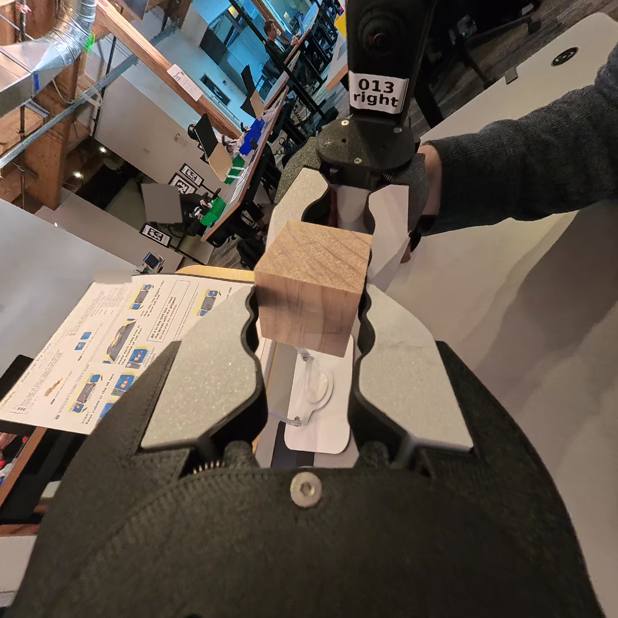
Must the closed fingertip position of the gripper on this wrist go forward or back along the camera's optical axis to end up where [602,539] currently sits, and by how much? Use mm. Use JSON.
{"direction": "forward", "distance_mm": 77}

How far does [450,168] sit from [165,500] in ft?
0.996

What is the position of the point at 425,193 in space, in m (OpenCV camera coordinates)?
(0.078, -0.077, 0.174)

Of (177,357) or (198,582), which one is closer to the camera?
(198,582)

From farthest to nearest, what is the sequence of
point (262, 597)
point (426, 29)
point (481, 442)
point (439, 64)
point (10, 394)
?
point (439, 64) → point (10, 394) → point (426, 29) → point (481, 442) → point (262, 597)

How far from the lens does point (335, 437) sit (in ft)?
1.465

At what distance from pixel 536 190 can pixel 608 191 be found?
0.237 ft

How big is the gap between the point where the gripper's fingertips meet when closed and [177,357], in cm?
7.7

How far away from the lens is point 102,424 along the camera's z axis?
6.4cm

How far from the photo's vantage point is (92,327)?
47.0cm

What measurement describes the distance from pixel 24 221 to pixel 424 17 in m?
5.269

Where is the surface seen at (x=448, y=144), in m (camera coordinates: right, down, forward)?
(0.133, -0.157, 0.247)

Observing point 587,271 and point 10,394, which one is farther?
point 10,394

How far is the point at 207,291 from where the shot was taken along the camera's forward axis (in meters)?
0.480

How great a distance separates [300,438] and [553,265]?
1.581 ft

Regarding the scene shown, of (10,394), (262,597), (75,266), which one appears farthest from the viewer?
(75,266)

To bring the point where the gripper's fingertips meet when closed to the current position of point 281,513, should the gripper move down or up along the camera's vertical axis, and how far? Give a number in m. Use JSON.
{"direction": "down", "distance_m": 0.047}

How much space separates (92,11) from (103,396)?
4.709 m

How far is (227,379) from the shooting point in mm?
75

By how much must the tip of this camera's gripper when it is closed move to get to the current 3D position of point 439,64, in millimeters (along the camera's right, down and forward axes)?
(1052, -1958, 1943)

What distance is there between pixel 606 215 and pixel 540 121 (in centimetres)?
16.7

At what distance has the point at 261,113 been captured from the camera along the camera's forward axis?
3.193 metres

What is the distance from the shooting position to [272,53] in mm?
3405

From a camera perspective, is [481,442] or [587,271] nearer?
[481,442]

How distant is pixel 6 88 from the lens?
2.391m

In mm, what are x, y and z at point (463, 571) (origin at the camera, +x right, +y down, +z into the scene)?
(24, 40, 40)

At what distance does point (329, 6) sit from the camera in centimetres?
441.7
